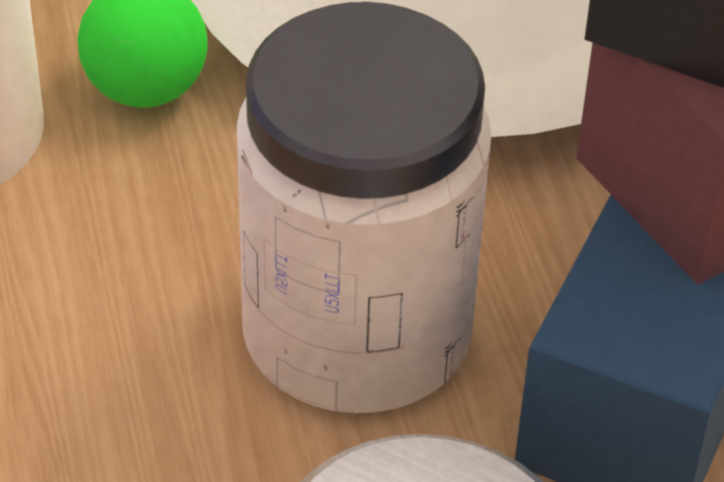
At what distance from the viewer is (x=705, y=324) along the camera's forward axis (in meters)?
0.60

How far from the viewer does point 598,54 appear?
603mm

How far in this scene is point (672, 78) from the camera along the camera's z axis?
0.58 meters

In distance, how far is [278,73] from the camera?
1.915ft

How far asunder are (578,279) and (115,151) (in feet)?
0.59

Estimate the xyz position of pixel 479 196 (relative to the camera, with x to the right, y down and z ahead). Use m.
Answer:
(0.032, -0.012, 0.598)

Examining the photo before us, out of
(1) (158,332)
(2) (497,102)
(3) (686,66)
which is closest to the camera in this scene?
(3) (686,66)

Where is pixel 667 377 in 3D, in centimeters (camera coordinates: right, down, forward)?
(8.2, 3.7, 58.5)

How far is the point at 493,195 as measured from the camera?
705 millimetres

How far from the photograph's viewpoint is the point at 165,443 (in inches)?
25.04

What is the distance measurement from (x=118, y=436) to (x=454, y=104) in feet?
0.48

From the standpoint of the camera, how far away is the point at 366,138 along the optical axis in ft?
1.86

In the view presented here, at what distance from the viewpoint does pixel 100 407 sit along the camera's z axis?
64.4cm

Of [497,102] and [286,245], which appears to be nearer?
[286,245]

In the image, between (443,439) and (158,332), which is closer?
(443,439)

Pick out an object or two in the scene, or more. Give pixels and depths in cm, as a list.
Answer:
- jar [361,205]: 57.5 cm

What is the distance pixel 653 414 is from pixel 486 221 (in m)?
0.13

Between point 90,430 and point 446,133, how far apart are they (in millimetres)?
149
